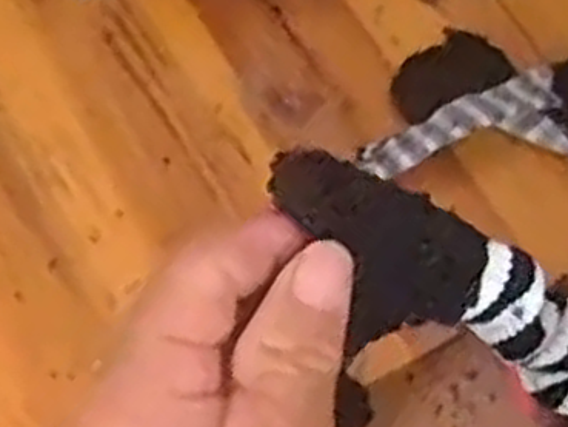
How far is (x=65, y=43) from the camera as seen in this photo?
72.1 cm

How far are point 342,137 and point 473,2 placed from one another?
0.441 ft

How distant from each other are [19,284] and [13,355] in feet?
0.139

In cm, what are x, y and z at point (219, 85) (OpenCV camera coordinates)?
(-4.0, -8.0, 70.1)

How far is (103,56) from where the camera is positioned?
0.714m

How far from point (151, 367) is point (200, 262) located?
28 millimetres

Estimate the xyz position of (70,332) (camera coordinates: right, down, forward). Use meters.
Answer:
(-0.119, 0.066, 0.627)

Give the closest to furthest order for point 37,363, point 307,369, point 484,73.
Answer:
point 307,369, point 37,363, point 484,73

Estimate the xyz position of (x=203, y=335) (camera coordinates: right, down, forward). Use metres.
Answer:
(-0.019, 0.028, 0.260)

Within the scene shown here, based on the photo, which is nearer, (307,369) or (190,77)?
(307,369)

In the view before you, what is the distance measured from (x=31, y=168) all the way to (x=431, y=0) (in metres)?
0.277

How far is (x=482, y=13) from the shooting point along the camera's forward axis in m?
0.710

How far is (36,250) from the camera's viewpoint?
0.648 m

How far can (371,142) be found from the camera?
2.185ft

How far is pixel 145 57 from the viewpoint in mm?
714

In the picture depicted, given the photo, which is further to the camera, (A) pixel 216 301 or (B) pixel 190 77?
(B) pixel 190 77

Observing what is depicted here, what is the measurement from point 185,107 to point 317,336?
45.2 centimetres

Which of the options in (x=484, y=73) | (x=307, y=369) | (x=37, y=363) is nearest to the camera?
(x=307, y=369)

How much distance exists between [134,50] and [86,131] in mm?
65

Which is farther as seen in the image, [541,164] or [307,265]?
[541,164]

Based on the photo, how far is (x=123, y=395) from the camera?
0.815ft

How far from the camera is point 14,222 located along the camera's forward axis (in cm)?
65.8

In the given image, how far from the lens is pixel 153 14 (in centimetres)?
72.8
